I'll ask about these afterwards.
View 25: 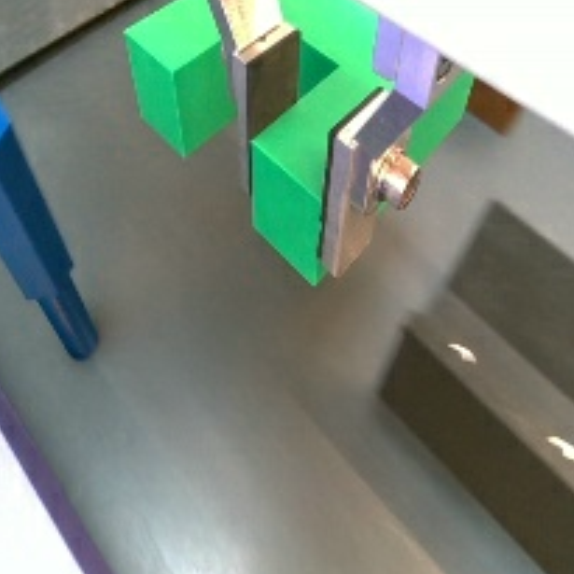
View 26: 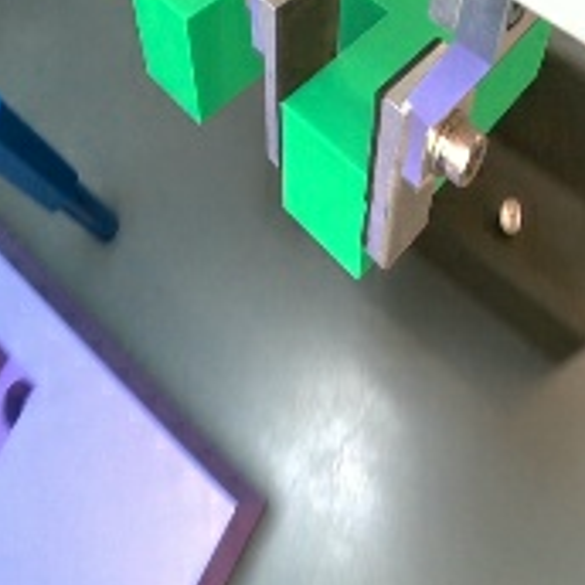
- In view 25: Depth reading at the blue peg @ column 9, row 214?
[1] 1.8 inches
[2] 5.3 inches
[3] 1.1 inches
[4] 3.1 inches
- 2
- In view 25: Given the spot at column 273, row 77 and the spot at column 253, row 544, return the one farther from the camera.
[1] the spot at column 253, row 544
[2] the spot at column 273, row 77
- 1
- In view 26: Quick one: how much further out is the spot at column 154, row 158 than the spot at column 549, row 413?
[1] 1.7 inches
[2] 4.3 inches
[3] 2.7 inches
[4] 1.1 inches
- 3
